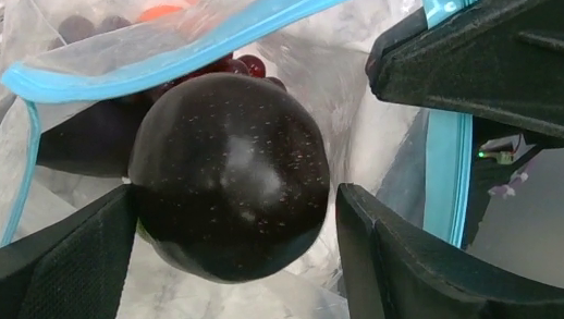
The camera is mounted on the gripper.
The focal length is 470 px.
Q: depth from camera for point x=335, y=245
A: I'd say 403 mm.
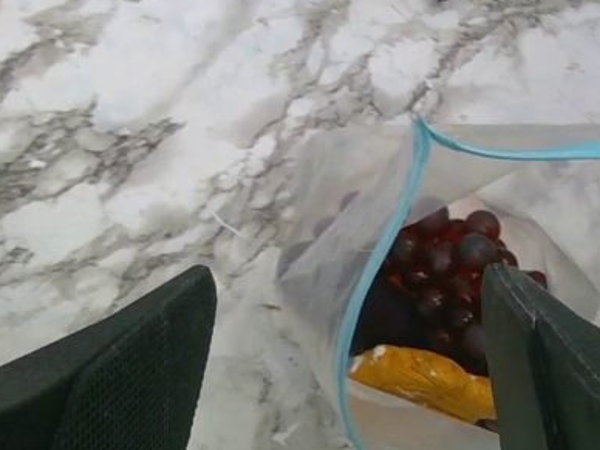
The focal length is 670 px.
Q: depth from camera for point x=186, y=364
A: I'd say 129 mm.
